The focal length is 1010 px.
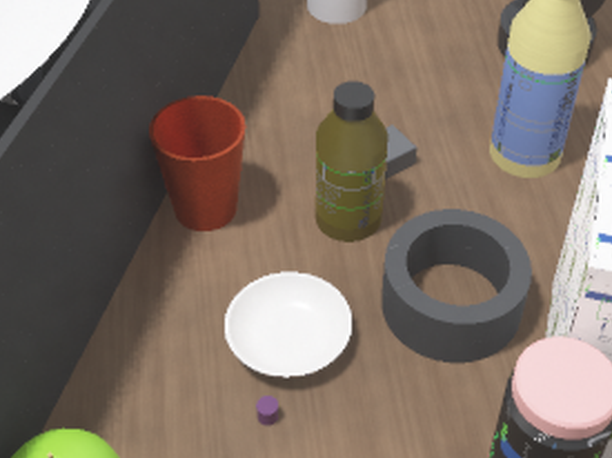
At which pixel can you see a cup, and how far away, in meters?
(208, 178), 0.761 meters

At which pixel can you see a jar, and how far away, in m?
[550, 439], 0.542 m

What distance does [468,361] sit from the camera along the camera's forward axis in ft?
2.398

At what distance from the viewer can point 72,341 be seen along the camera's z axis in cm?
71.7

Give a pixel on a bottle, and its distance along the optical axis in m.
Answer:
(541,74), 0.769 m

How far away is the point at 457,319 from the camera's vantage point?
0.698 metres

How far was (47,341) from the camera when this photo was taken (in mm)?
677
